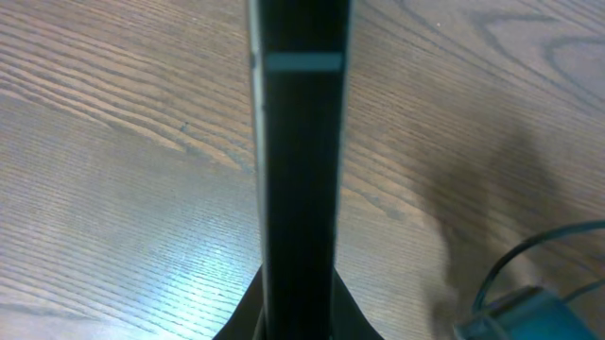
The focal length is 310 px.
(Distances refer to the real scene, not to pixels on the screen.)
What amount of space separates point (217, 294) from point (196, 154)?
0.143 meters

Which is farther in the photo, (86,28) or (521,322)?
(86,28)

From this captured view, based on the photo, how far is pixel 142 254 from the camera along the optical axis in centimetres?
30.2

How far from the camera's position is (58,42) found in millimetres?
302

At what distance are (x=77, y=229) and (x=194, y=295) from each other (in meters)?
0.130

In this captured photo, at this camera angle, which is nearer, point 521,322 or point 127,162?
point 521,322

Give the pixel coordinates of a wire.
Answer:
(511, 254)

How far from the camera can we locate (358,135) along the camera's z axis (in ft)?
1.084

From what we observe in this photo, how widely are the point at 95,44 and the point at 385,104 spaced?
0.304 m

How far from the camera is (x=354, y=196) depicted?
0.327 meters

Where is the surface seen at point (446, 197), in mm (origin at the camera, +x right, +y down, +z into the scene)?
(157, 30, 338)

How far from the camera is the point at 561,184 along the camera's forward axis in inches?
13.94

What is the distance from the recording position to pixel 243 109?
319 millimetres

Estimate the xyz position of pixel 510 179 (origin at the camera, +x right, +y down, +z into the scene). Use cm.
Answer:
(23.5, 1.1, 34.7)

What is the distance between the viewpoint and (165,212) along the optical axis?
30.6cm

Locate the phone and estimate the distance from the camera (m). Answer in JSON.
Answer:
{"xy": [298, 161], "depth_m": 0.051}

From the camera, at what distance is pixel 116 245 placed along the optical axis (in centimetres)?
30.0

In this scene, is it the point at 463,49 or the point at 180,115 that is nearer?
the point at 180,115

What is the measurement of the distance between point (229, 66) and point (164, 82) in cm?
6.8
